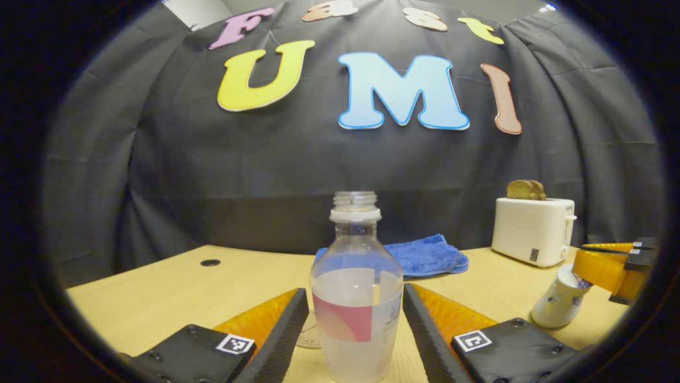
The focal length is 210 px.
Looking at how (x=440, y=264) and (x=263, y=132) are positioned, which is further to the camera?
(x=263, y=132)

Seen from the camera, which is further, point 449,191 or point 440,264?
point 449,191

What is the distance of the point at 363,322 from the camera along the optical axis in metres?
0.107

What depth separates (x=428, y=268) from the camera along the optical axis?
38.9 cm

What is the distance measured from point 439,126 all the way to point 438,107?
7.2 centimetres

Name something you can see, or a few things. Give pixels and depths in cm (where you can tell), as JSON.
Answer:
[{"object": "teapot", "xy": [561, 298]}, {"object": "bottle", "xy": [357, 298], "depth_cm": 10.9}]

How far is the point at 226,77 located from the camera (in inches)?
23.68

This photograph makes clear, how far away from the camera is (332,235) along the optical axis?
1.839ft

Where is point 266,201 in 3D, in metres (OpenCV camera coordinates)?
(-0.213, 0.032, 0.577)

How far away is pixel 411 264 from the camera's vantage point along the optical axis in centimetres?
40.4

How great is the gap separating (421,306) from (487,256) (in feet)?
1.668

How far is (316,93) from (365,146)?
0.793 ft

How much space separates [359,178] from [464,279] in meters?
0.379

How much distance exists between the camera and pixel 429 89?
1.702 feet

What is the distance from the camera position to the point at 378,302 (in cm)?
10.9

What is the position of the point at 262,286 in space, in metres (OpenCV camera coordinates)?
(-0.162, 0.220, 0.368)

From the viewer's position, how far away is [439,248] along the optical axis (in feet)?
1.500
